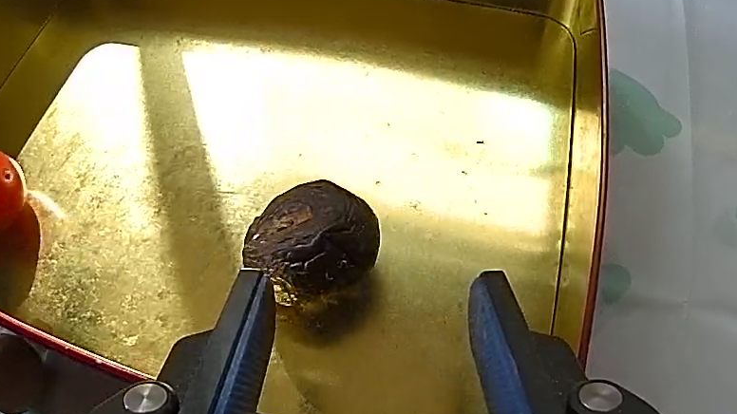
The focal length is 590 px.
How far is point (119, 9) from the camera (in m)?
0.247
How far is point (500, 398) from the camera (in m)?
0.080
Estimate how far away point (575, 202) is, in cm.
17.2
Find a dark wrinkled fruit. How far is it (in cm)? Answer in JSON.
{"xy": [312, 239], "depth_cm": 14.2}
